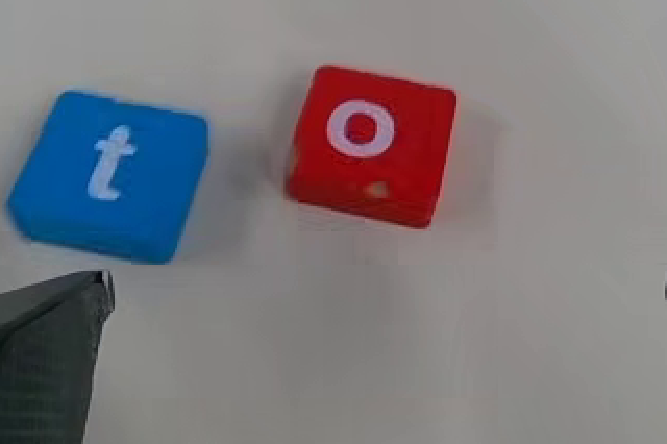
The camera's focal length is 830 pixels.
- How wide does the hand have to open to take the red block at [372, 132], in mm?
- My estimate is 30 mm.
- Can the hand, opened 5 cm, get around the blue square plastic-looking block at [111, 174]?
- yep
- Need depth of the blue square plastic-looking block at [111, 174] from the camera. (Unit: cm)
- Estimated at 15.5 cm.
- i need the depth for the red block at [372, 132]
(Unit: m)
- I'd say 0.164 m.
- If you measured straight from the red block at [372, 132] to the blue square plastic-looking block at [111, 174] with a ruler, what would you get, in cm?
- About 5.1 cm, straight-line.
